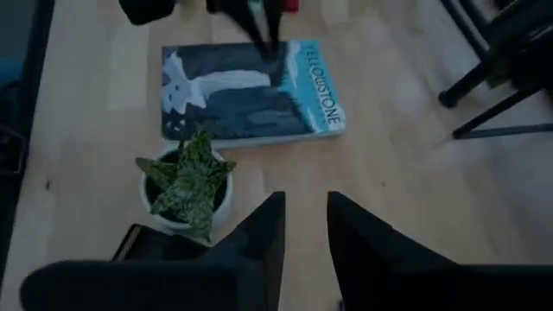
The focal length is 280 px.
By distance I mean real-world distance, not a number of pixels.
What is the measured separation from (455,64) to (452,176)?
19.7 cm

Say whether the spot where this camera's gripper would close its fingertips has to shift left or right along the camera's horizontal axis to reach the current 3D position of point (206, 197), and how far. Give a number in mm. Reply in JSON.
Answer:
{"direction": "left", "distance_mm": 67}

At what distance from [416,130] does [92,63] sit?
423 mm

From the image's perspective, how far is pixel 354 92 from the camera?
15.10 inches

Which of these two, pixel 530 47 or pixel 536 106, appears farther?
pixel 536 106

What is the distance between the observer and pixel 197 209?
0.215m

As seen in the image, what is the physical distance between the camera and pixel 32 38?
348 mm

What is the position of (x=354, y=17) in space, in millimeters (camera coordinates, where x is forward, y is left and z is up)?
(443, -121, 219)

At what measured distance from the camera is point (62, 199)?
283 mm

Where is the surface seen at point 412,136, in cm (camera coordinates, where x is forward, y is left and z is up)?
(36.6, -17.6, 2.6)

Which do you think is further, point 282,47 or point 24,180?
point 282,47

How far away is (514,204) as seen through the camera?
345 mm

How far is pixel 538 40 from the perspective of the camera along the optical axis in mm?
288

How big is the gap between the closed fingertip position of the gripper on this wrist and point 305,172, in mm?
219

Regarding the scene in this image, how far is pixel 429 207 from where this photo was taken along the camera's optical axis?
0.328 m

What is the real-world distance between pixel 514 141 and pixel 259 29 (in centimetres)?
38.0

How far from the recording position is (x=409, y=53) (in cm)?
42.8

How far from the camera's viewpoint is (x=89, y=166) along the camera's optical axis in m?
0.299

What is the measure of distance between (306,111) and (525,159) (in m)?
0.305

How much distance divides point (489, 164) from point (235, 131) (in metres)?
0.331

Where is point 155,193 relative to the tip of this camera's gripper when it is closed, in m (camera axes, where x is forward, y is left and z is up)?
(0.123, 0.111, -0.012)

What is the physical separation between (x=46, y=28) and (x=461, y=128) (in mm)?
558

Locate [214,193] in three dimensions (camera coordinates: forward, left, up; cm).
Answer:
(22.5, 5.0, -3.0)

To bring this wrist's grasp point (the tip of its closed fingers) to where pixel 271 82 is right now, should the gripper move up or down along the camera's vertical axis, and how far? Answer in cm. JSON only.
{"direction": "up", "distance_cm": 11.5}

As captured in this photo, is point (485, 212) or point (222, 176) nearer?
point (222, 176)
